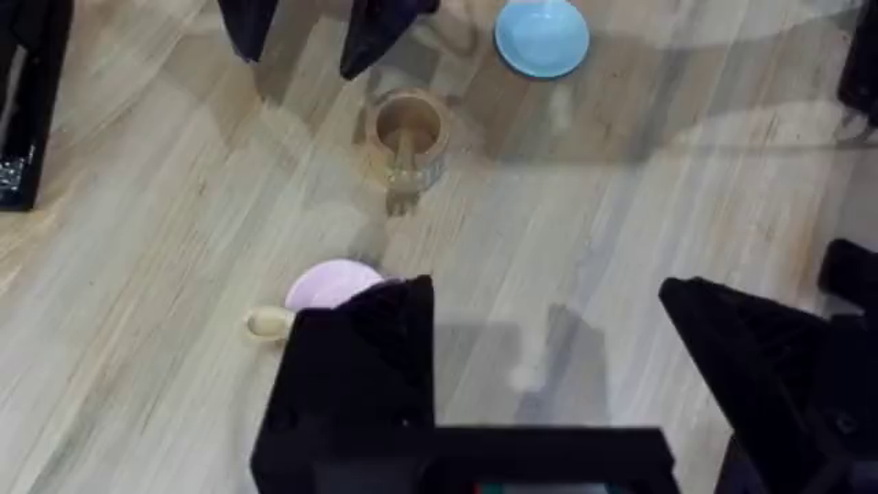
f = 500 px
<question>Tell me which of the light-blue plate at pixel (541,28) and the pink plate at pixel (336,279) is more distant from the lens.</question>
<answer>The light-blue plate</answer>
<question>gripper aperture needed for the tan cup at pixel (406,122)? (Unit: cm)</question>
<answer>5.3 cm</answer>
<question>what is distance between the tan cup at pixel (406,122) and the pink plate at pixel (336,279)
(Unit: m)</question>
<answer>0.125 m</answer>
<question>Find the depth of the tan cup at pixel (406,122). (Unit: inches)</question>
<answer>14.5 in</answer>
